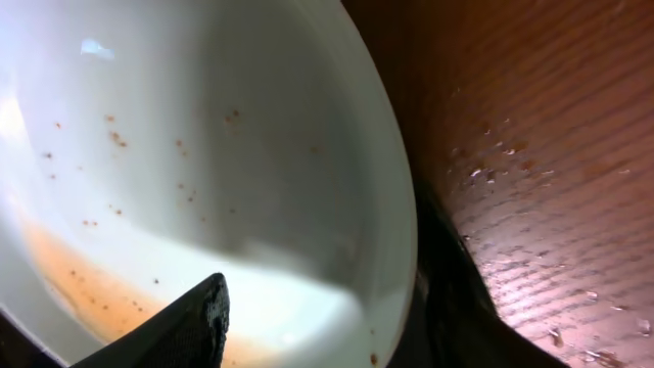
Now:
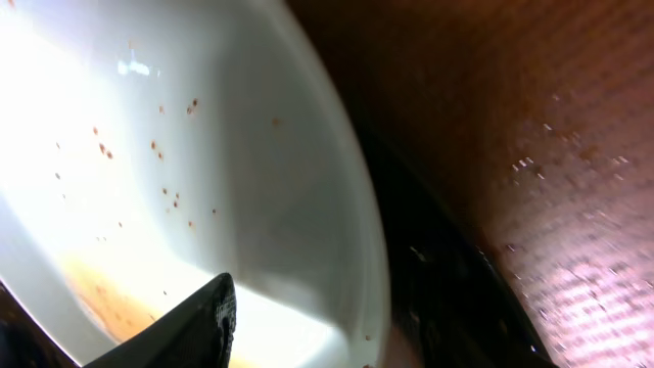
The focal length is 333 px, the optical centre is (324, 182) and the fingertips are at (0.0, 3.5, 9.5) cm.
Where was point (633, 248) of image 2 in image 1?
[553, 239]
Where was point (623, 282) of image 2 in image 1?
[545, 264]
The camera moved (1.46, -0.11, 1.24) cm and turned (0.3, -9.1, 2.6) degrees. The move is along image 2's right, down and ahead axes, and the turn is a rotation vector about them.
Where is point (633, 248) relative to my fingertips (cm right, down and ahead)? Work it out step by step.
Same point in image 1: (553, 239)
Lens distortion: small, but the point shifts too little to triangulate reliably
Depth: about 7.6 cm
Right of the camera = (x - centre x) * depth / focal length = (633 - 324) * 7.6 / 333 = 7.1 cm
Down from the camera = (y - centre y) * depth / focal length = (248 - 182) * 7.6 / 333 = 1.5 cm
Offset = (right, down, depth) - fingertips = (7.1, 1.5, 7.6) - (0.0, 3.5, 9.5) = (7.1, -2.0, -1.9) cm
Between the fingers? no
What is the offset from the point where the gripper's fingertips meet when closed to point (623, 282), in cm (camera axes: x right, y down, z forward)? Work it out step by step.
Same point in image 1: (545, 264)
Lens distortion: small
Corrected for the turn = (545, 264) rotated by (-0.3, 9.1, -2.6) degrees = (636, 264)
Disparity in y = 264 - 282 = -18 px
Pixels from centre = 264 - 182 = 82 px
Depth = (focal length * move down - pixels from centre * move ahead) / disparity = (333 * (-0.11) - 82 * 1.24) / (-18) = (-36.63 - 101.68) / (-18) = -138.31 / (-18) = 7.7 cm
Right of the camera = (x - centre x) * depth / focal length = (623 - 324) * 7.7 / 333 = 6.9 cm
Down from the camera = (y - centre y) * depth / focal length = (282 - 182) * 7.7 / 333 = 2.3 cm
Offset = (right, down, depth) - fingertips = (6.9, 2.3, 7.7) - (0.0, 3.5, 9.5) = (6.9, -1.2, -1.8) cm
Between the fingers? no
